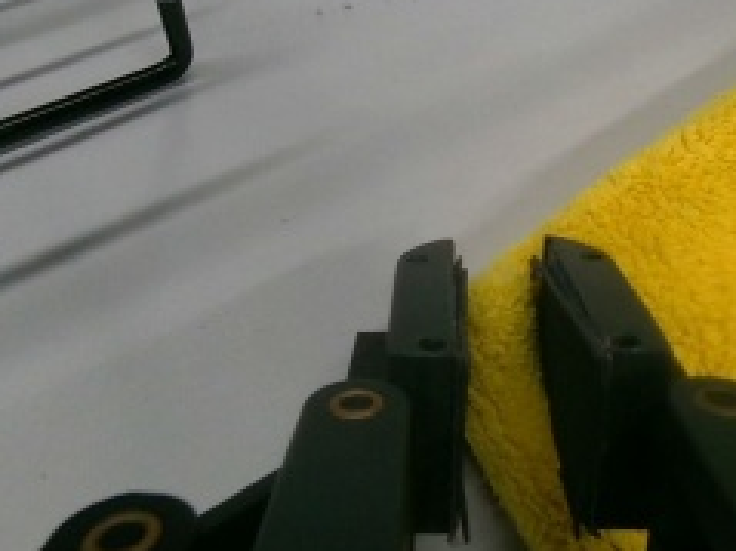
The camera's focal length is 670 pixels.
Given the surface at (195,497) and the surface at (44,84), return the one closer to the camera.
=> The surface at (195,497).
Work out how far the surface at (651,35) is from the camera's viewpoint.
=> 14.5 centimeters.
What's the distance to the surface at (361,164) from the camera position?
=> 12.7 centimeters.
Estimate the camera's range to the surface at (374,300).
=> 11.6 centimeters.
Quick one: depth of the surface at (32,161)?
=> 12.5 centimeters.
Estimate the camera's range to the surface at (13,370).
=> 10.9 centimeters.
